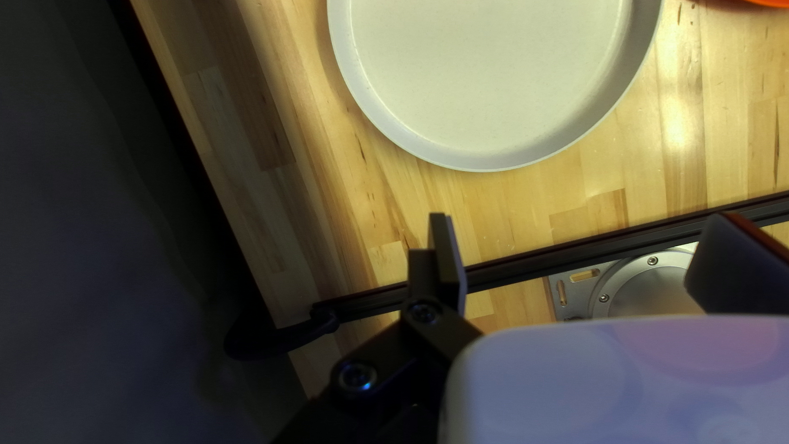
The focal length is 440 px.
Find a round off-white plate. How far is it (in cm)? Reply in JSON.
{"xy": [486, 79], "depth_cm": 36.1}
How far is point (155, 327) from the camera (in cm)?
42.2
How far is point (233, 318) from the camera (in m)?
0.526
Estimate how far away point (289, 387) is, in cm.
50.4
